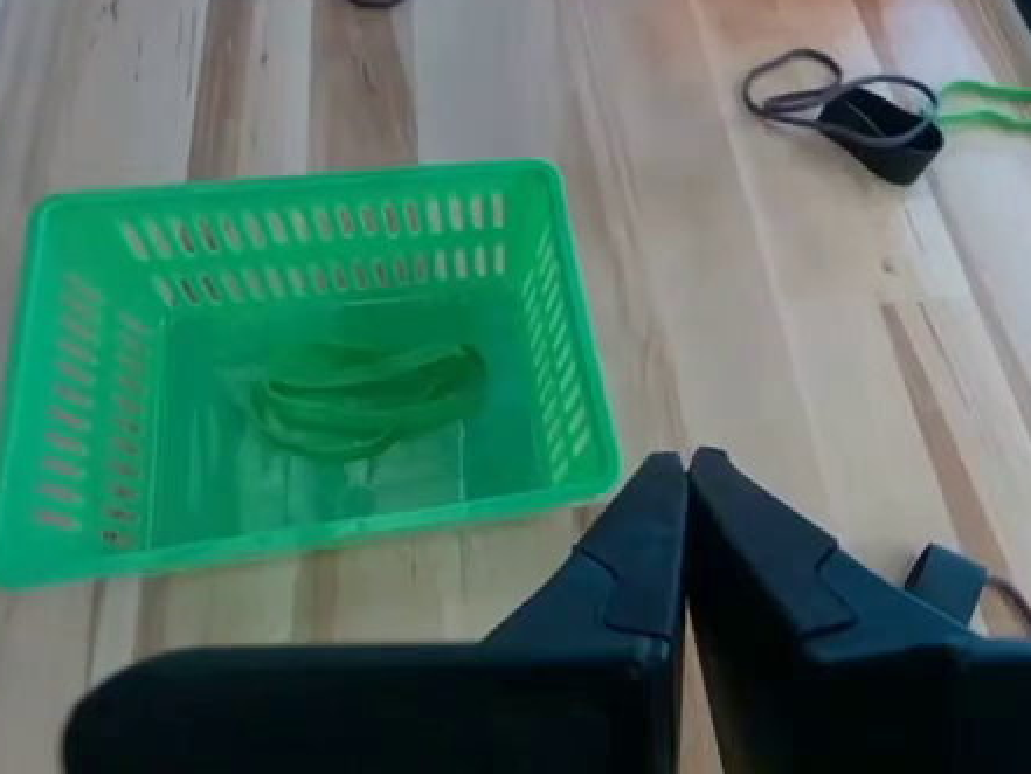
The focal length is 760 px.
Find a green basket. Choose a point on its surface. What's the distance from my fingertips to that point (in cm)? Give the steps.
Where the fingertips would meet: pixel (695, 483), depth ≈ 10.9 cm
Green basket: pixel (197, 274), depth ≈ 24.8 cm
Forward = object depth − fingertip depth = 24.8 − 10.9 = 13.9 cm
Right of the fingertips ≈ -15.0 cm
Down from the fingertips ≈ -4.4 cm
Straight-line distance = √(forward² + right² + down²) = √(13.9² + (-15.0)² + (-4.4)²) = 20.9 cm
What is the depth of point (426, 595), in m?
0.235
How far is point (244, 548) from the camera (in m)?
0.181
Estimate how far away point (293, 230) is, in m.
0.243
